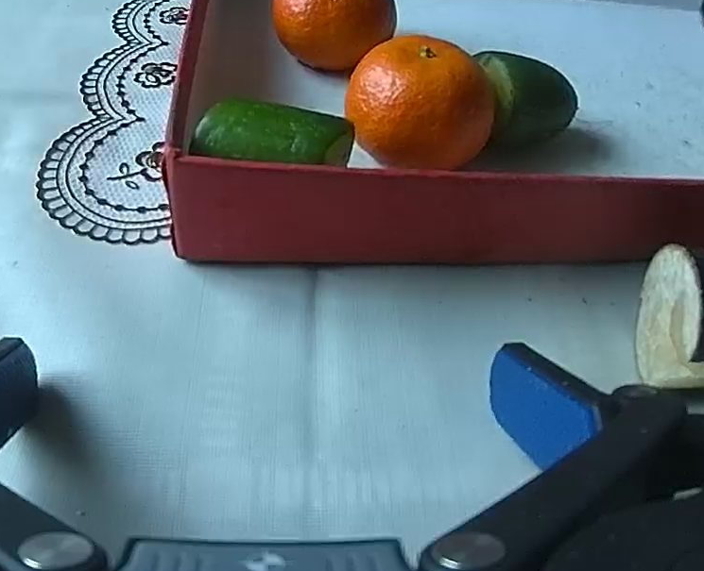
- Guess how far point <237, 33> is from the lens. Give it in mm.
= 257
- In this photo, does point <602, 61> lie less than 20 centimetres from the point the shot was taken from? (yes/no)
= No.
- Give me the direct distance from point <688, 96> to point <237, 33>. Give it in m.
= 0.188
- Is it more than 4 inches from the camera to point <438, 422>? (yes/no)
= Yes.
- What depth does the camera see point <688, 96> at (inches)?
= 10.4
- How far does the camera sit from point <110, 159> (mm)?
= 204
